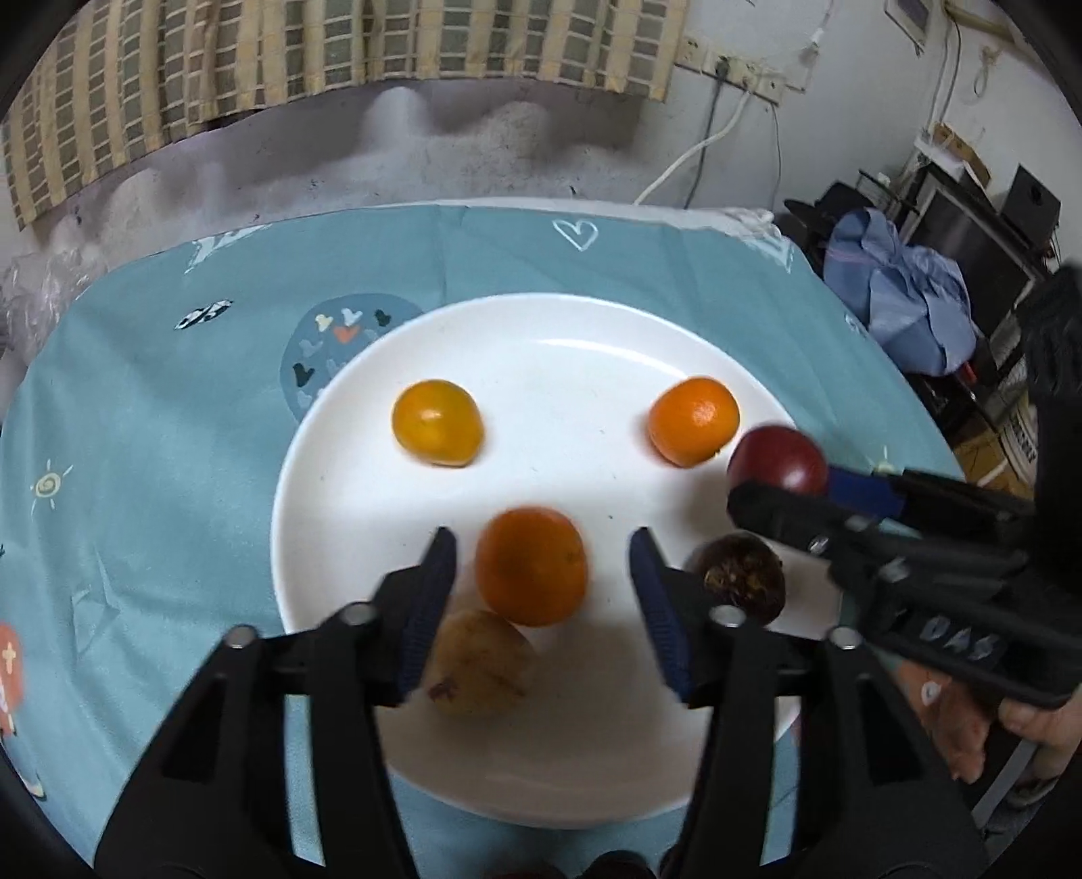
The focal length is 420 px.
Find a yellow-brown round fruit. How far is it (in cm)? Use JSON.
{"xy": [437, 425], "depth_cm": 16.9}
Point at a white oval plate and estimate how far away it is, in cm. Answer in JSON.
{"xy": [565, 376], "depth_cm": 23.2}
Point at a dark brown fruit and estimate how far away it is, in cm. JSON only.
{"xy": [738, 568], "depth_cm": 15.0}
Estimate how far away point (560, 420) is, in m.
0.217
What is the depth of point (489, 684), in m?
0.113
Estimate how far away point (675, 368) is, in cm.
23.5
